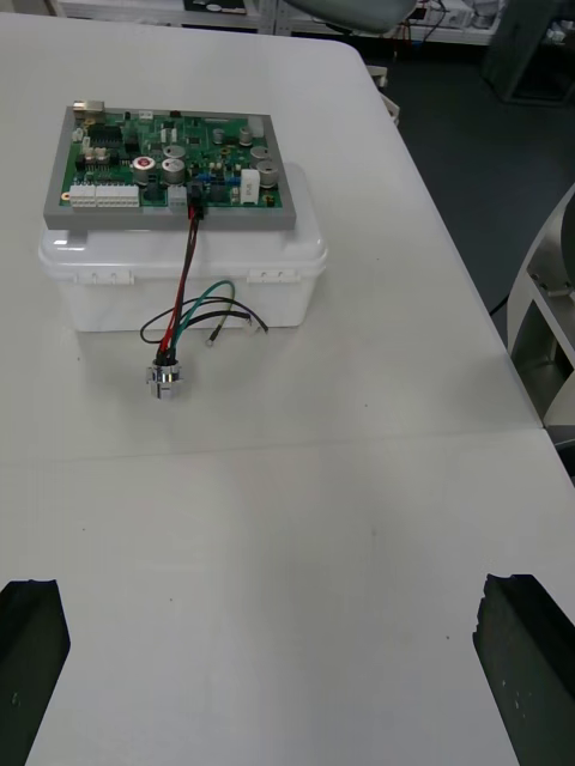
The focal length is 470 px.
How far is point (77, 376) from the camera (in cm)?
44.3
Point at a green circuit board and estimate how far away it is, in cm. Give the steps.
Pixel: (108, 147)
Edges: (68, 158), (252, 160)
Apparent size = √((252 − 68)² + (160 − 158)²) = 184 px
Actual size ≈ 15.7 cm
Depth = focal length × actual size / apparent size = 470 × 15.7 / 184 = 40.1 cm
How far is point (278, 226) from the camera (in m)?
0.384
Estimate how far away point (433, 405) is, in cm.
48.0
